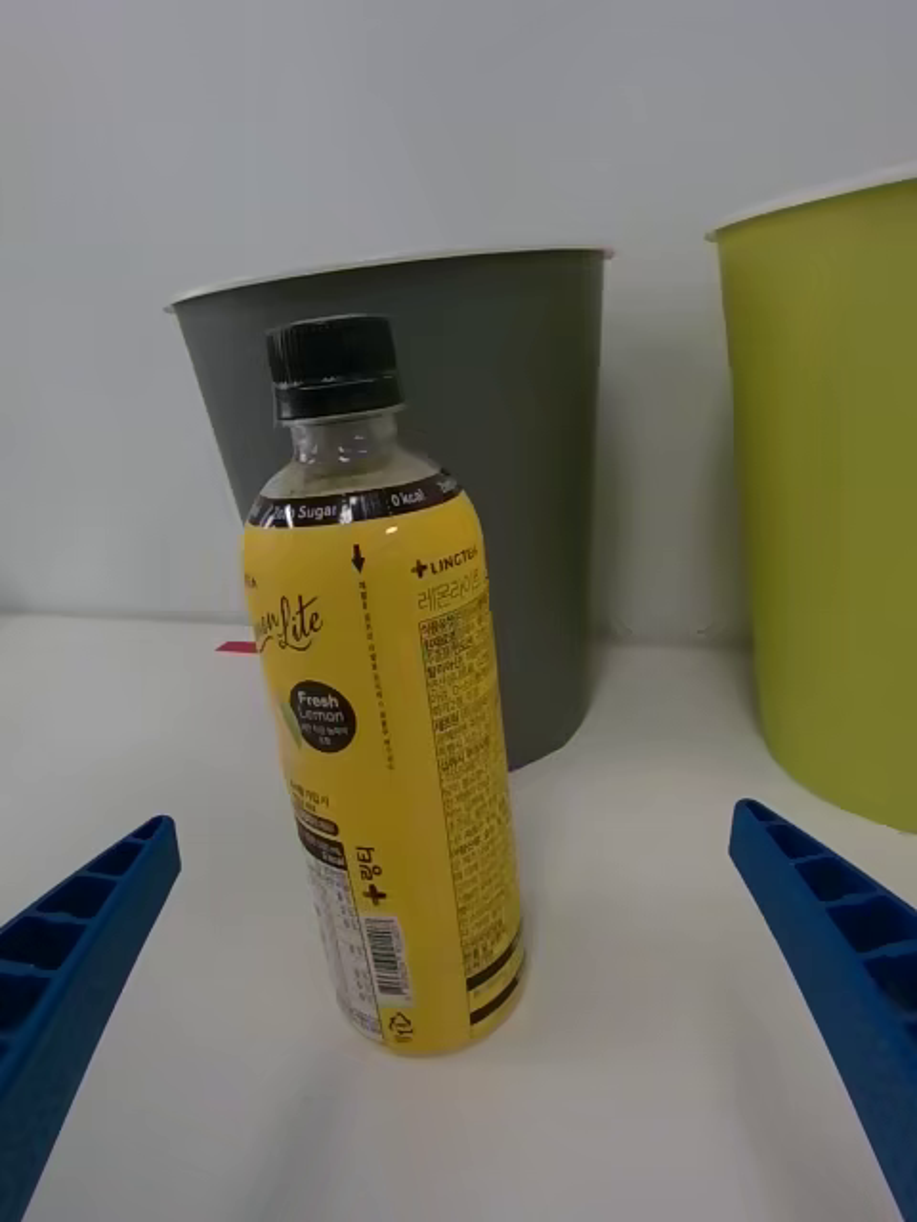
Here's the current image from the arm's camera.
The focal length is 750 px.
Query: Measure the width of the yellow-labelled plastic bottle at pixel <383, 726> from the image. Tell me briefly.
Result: Width-wise, the yellow-labelled plastic bottle at pixel <383, 726> comes in at 6 cm.
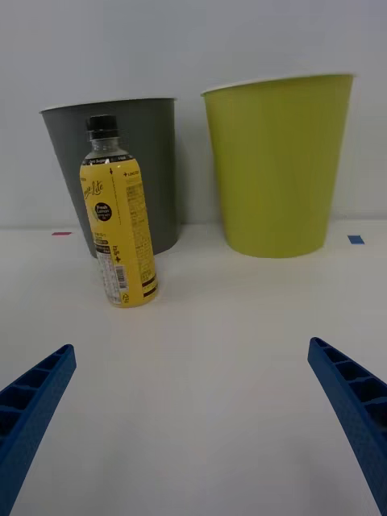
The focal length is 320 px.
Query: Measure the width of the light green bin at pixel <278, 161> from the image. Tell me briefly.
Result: Width-wise, the light green bin at pixel <278, 161> comes in at 17 cm.
